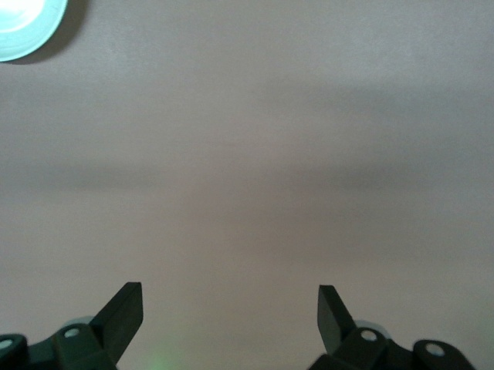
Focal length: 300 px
Aligning the TCP with the plate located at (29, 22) requires a shift to the left.
In the gripper's frame, the plate sits relative to its pointing line, up or down, at 223mm up.
